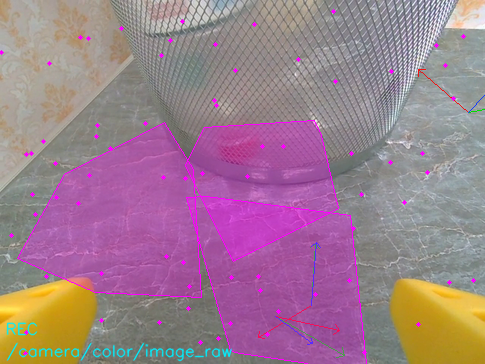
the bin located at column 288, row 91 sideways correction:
2 cm to the right
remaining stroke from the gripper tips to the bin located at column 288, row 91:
9 cm
